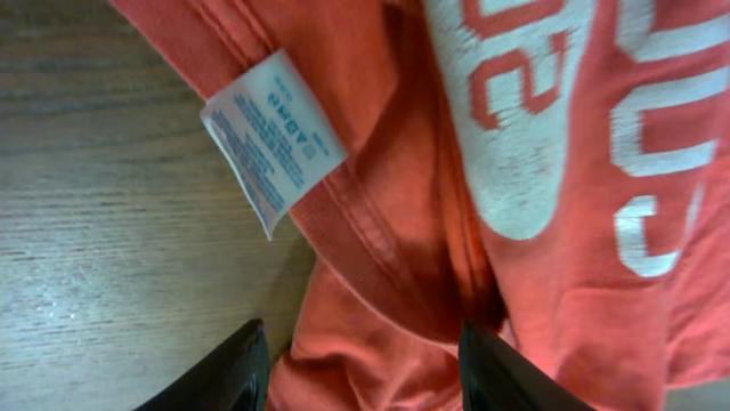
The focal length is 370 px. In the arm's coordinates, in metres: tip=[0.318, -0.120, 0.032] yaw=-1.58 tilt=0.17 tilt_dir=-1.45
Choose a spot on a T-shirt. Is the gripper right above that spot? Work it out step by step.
T-shirt: at (518, 212)
Spot straight below the gripper: (349, 276)
Offset right in the picture ≈ 0.047 m
Offset up in the picture ≈ 0.025 m
Picture right, in the arm's axes = (cos(yaw), sin(yaw)) = (cos(-1.58), sin(-1.58)) = (-0.009, -1.000)
Picture up, in the arm's axes = (-sin(yaw), cos(yaw)) = (1.000, -0.009)
Move = offset right × picture right + offset up × picture up = 0.047 × (-0.009, -1.000) + 0.025 × (1.000, -0.009) = (0.025, -0.047) m
New position = tip + move = (0.318, -0.120) + (0.025, -0.047) = (0.343, -0.167) m
Distance to move = √(0.025² + (-0.047)²) = 0.053 m
Lined up (within 0.02 m)? 0.053 ≥ 0.02, so no
